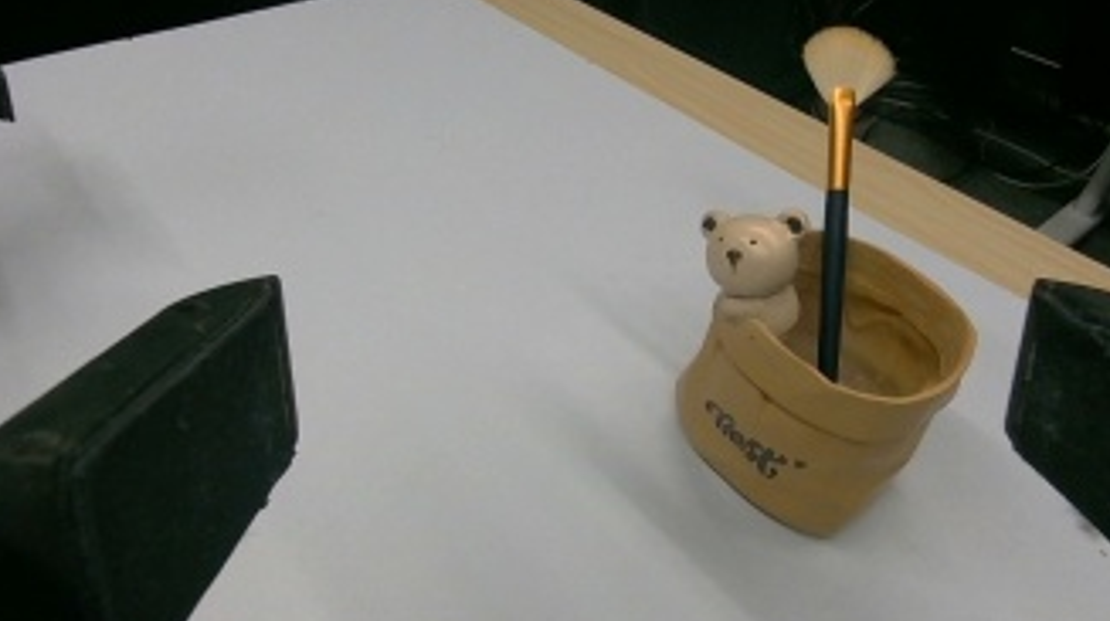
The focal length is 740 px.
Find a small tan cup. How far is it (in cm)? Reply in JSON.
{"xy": [809, 439], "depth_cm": 22.2}
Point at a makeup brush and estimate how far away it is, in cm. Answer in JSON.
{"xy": [850, 62], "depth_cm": 25.3}
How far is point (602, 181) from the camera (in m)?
0.41
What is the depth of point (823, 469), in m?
0.23
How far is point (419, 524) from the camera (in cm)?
25.0
